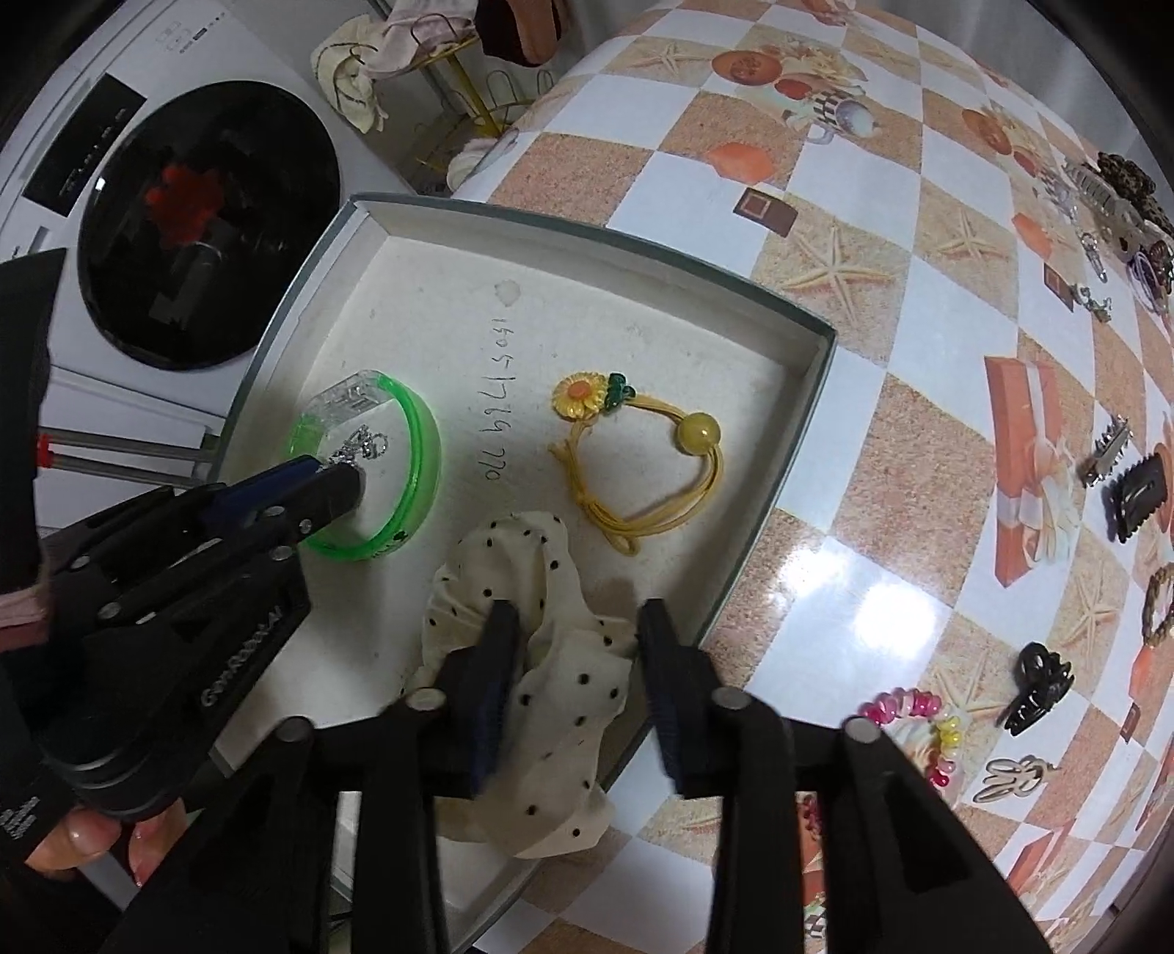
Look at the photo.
**Question:** Judging by the image, how wide do you think the flower seen at (580, 395) is? Give it in mm. Answer in JSON.
**Answer:** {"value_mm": 19}

**Question:** What's the distance to the flower seen at (580, 395) from the camera position? Give it in mm. Answer in JSON.
**Answer:** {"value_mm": 147}

